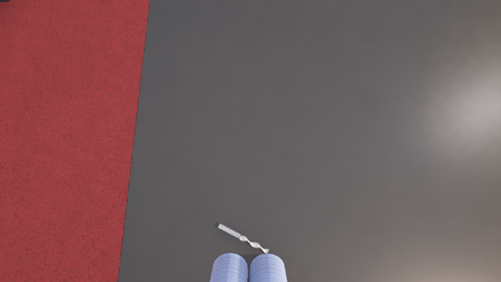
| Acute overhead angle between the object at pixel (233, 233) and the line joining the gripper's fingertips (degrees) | 26 |
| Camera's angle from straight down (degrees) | 24 |
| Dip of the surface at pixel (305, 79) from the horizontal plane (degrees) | 0 |
